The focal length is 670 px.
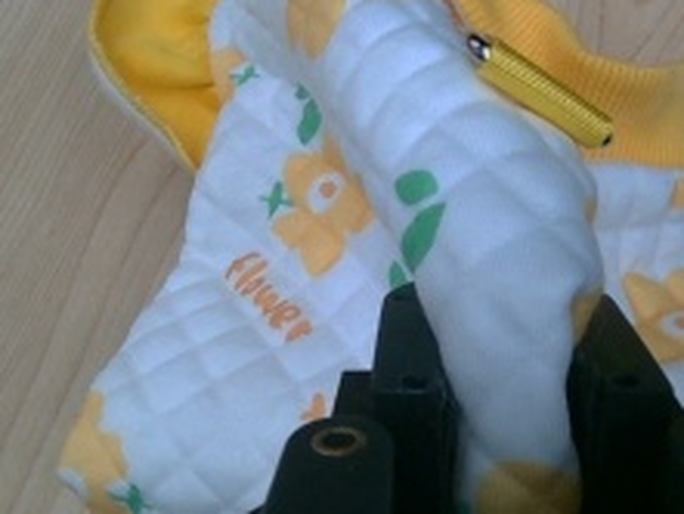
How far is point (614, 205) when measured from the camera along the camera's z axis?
134 mm

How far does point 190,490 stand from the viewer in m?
0.113

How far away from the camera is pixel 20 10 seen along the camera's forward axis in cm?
23.4

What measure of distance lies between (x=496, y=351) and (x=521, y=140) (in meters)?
0.029

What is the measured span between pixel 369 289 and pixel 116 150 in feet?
0.421

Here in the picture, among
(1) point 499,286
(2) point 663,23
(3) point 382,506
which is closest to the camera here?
(3) point 382,506

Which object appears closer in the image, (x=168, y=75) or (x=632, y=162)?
(x=632, y=162)

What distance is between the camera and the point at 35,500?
205 millimetres

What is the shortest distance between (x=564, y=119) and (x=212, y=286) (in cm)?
7.8

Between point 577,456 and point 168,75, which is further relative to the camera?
point 168,75

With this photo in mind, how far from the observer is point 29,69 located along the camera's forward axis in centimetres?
23.0

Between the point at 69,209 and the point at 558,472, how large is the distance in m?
0.183

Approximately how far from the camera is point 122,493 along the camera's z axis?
4.67 inches

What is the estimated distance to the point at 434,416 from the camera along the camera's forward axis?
0.252 ft

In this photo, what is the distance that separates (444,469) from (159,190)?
160 millimetres

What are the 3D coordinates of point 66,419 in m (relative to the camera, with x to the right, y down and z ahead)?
(-0.081, 0.049, 0.208)

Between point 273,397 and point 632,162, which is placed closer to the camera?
point 273,397

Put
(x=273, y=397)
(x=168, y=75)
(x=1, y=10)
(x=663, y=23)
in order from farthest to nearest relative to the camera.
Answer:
(x=1, y=10) > (x=663, y=23) > (x=168, y=75) > (x=273, y=397)

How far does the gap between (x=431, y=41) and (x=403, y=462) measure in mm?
60

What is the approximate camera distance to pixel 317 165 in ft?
0.464

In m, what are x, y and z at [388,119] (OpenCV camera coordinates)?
(0.007, -0.019, 0.096)

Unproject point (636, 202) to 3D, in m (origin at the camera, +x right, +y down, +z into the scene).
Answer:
(0.062, -0.012, 0.136)

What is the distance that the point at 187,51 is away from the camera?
0.605 feet
